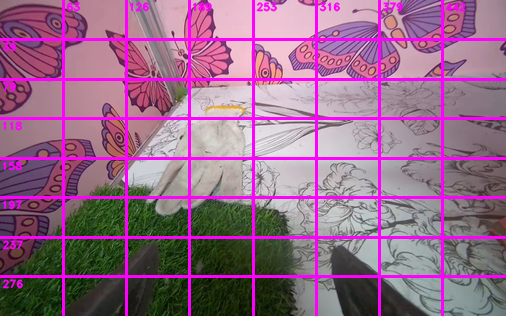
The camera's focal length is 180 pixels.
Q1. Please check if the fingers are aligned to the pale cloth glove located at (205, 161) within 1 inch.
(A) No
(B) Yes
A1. A

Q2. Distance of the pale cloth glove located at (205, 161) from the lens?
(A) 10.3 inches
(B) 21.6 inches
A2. A

